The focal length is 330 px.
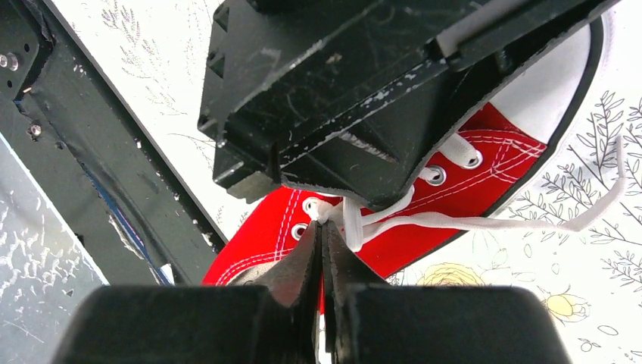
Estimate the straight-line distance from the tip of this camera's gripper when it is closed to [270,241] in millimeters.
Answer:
29

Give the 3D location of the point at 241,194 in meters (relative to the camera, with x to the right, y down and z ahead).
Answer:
(-0.016, 0.002, 0.064)

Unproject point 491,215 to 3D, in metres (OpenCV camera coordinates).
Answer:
(0.075, 0.013, 0.145)

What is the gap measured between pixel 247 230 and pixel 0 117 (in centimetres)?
29.2

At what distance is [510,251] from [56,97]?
0.348 meters

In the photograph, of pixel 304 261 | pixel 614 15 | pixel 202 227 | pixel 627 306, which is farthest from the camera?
pixel 202 227

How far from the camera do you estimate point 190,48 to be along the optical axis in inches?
8.39

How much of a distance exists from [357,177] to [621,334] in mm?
167

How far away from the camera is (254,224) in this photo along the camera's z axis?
16.4 cm

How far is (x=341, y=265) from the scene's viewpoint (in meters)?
0.090

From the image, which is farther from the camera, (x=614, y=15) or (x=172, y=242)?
(x=172, y=242)

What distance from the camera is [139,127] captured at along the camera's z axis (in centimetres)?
24.2

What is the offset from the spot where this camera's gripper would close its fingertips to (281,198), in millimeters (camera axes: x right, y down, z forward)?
(-20, -12, 7)

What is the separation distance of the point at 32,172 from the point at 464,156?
1.172ft

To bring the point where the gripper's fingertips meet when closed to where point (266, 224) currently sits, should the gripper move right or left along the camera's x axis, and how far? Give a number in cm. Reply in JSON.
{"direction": "left", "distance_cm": 2.7}

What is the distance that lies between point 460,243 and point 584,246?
2.26 inches

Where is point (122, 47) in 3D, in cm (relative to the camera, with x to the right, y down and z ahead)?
(-14.5, -9.9, 23.2)

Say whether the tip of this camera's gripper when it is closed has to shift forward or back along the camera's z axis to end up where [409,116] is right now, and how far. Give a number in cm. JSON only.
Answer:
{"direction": "back", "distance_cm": 5.6}

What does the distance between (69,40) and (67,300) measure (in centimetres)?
23.9

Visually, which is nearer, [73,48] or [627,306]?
[627,306]

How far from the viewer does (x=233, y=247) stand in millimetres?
173

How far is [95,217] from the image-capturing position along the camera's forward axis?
0.903 feet

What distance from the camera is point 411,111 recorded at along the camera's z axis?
0.092 meters

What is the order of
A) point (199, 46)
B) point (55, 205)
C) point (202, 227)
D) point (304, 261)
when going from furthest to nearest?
point (55, 205) → point (202, 227) → point (199, 46) → point (304, 261)

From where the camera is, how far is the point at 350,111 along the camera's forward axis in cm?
7.0

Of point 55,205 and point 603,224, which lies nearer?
point 603,224

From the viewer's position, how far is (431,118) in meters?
0.097
